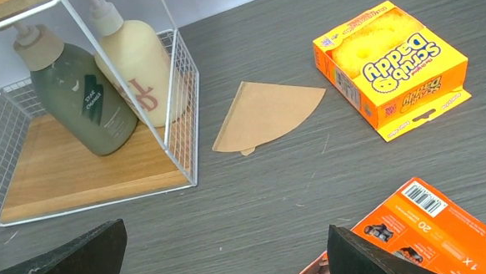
The forward distance from the fingertips along the approach axis to the orange pack at (x=419, y=226) is 0.093 m.
For the fingertips to be even with the orange sponge box at (x=392, y=66), the arm must advance 0.263 m.
Distance from the claw tips to the brown paper filter at (x=272, y=107) is estimated at 0.339 m.
The left/right displacement of the orange pack at (x=419, y=226) relative to the tool tip is 0.166 m right.
To line the gripper up with the orange sponge box at (x=392, y=66), it needs to move 0.173 m right.
